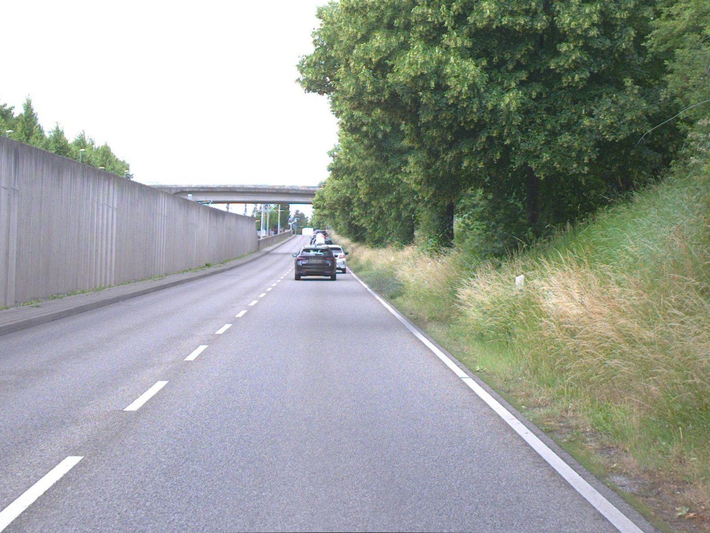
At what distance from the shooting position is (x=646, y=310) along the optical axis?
49.4ft

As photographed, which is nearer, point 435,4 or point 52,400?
point 52,400

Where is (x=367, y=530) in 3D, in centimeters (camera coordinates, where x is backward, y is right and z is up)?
(-827, 7, -142)

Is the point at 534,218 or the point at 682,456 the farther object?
the point at 534,218

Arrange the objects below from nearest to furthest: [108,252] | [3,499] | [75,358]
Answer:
[3,499] → [75,358] → [108,252]

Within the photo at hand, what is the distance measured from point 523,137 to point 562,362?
1022 cm

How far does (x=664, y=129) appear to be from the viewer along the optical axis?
30.5 metres

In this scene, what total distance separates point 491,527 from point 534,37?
19211 millimetres

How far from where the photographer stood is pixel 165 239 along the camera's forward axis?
2178 inches

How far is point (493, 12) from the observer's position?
1045 inches

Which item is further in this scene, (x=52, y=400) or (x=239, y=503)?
(x=52, y=400)

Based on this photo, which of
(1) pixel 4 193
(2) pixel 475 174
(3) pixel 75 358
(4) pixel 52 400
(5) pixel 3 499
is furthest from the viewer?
(2) pixel 475 174

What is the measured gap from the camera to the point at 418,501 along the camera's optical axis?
9.09 meters

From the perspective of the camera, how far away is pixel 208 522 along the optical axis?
832 centimetres

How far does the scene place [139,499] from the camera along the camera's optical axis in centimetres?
906

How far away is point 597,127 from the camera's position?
26.4 metres

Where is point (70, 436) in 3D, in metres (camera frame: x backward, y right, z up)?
(-12.00, -2.25, -1.33)

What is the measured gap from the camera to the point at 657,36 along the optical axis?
27899 millimetres

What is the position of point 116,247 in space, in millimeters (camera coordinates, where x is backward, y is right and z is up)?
(-43072, -6755, 534)

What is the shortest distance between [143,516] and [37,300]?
78.7ft

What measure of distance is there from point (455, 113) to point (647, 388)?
45.4 ft

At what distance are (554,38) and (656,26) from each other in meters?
1.95

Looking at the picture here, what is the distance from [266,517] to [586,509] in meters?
1.88
